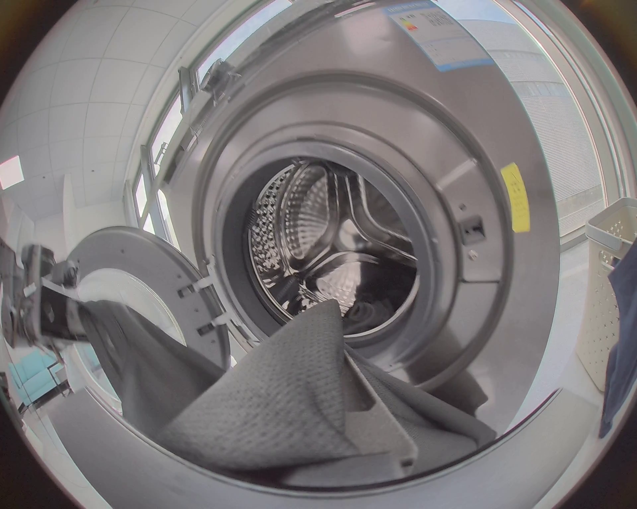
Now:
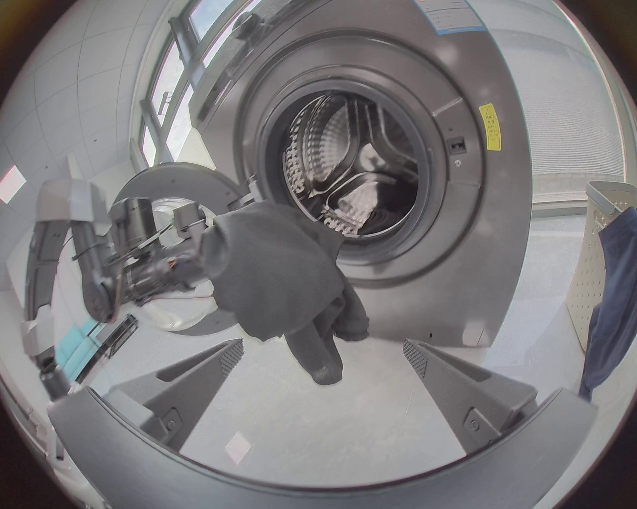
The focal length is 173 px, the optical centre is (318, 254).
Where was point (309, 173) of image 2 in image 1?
[286, 249]
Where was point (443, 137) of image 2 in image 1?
[452, 219]
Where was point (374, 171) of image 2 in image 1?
[356, 250]
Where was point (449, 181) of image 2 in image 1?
[461, 279]
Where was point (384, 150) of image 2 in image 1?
[365, 225]
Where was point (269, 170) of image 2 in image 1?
[229, 252]
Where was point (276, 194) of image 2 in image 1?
[237, 280]
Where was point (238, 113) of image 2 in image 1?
[198, 180]
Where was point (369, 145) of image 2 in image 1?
[350, 220]
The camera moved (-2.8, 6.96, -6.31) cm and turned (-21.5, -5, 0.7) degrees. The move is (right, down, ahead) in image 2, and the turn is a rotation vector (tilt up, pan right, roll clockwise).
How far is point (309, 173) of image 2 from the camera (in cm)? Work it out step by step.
Match in image 1: (286, 249)
Lens distortion: small
Corrected for the turn = (286, 249) rotated by (21.5, 5, -0.7) degrees = (299, 181)
Parallax in x = 299 - 309 = -10 px
Pixels from centre = 299 - 318 = -19 px
Depth = (focal length · move right - pixels from centre · move ahead) / parallax = (173 · (-2.8) - (-19) · (-6.31)) / (-10) = (-484.4 - 119.89) / (-10) = -604.29 / (-10) = 60.4 cm
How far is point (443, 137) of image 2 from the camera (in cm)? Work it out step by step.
Match in image 1: (452, 219)
Lens distortion: too large to triangulate
Depth ≈ 15.3 cm
